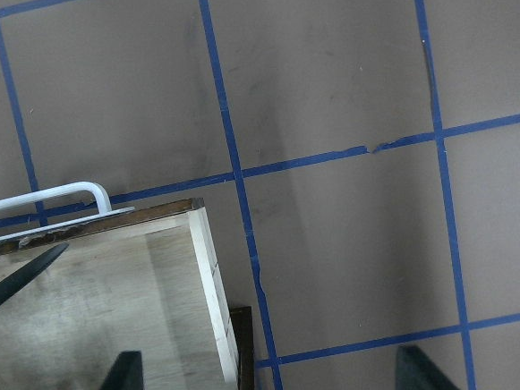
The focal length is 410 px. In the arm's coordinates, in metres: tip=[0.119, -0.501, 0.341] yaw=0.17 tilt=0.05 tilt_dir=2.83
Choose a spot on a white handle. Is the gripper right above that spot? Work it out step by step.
White handle: at (101, 196)
Spot straight below the gripper: (259, 233)
Error right in the image ≈ -0.135 m
Error up in the image ≈ 0.056 m
Image right, in the arm's axes = (cos(yaw), sin(yaw)) = (cos(0.17), sin(0.17)) = (0.986, 0.169)
Image up, in the arm's axes = (-sin(yaw), cos(yaw)) = (-0.169, 0.986)
Move = error right × image right + error up × image up = -0.135 × (0.986, 0.169) + 0.056 × (-0.169, 0.986) = (-0.143, 0.032) m
New position = tip + move = (0.119, -0.501) + (-0.143, 0.032) = (-0.024, -0.469) m
Distance to move = √((-0.143)² + 0.032²) = 0.147 m
Lined up (within 0.02 m)? 0.147 ≥ 0.02, so no
